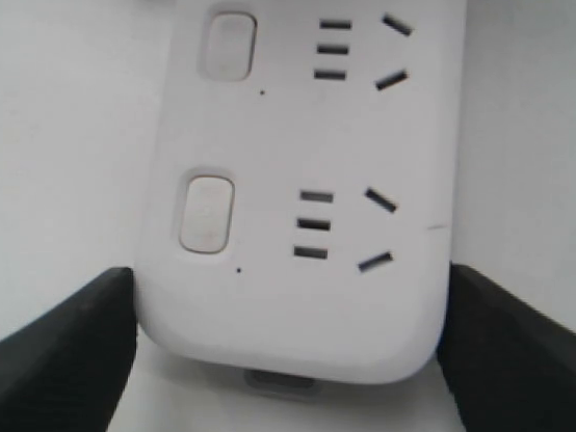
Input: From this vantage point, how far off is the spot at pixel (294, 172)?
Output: Around 0.110 meters.
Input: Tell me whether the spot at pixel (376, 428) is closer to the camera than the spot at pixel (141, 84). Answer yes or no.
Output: Yes.
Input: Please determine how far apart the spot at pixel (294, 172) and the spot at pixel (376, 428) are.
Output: Around 0.071 meters.
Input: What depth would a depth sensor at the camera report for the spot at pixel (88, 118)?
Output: Around 0.157 meters.
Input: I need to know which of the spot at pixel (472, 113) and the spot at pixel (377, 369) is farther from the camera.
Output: The spot at pixel (472, 113).
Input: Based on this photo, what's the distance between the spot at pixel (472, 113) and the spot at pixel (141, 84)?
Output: Around 0.099 meters.
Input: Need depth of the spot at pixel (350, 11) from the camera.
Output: Around 0.116 meters.
